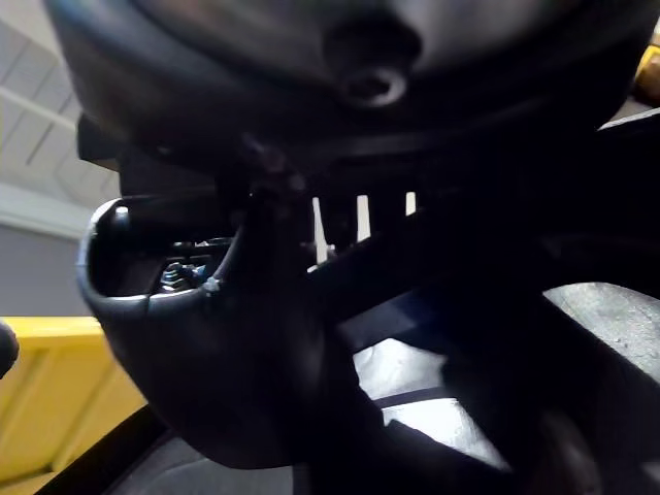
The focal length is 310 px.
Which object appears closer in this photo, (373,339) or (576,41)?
(576,41)

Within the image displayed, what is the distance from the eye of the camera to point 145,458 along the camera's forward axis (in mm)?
93

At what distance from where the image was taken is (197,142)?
0.05m

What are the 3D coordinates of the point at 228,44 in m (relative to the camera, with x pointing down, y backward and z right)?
(-0.025, -0.037, -0.013)

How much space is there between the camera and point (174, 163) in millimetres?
51

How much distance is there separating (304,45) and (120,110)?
2.8 centimetres

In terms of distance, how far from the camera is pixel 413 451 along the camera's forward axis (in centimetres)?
7.5

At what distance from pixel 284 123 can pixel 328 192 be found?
0.02m

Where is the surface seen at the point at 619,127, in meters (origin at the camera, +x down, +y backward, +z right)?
(-0.026, -0.063, 0.058)

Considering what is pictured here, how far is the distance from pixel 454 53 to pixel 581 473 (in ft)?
0.29

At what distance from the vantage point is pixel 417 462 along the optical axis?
0.240ft

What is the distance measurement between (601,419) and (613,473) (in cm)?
1.1

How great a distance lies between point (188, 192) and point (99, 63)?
0.02m

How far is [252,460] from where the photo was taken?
6.1 centimetres

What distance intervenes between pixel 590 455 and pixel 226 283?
88 millimetres

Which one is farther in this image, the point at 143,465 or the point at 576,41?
the point at 143,465

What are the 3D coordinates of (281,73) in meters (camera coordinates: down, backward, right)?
(-0.023, -0.041, -0.007)

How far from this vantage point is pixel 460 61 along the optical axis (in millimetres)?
41

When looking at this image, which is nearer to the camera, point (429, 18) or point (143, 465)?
point (429, 18)

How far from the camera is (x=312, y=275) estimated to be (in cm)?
7.0

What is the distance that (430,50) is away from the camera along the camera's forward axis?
0.128 ft
